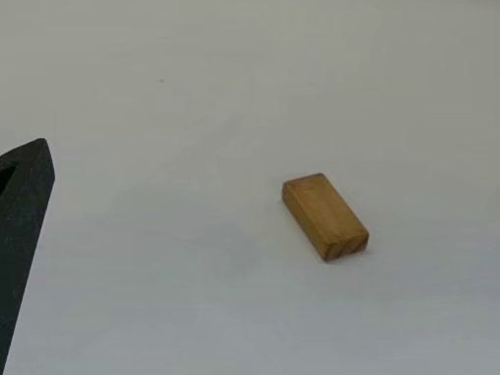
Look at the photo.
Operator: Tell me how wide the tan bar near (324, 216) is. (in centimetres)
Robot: 3.2 cm
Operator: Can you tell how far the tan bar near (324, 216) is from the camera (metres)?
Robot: 0.369 m
